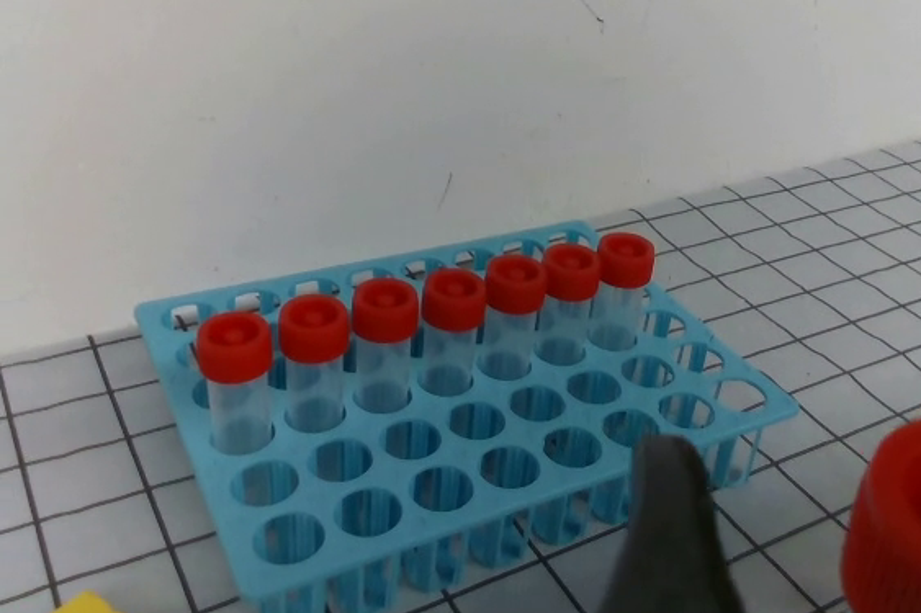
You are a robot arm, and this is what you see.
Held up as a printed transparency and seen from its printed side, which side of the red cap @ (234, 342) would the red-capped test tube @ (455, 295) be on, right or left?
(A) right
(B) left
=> A
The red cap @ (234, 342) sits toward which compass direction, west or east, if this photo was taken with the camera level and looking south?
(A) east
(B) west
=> A
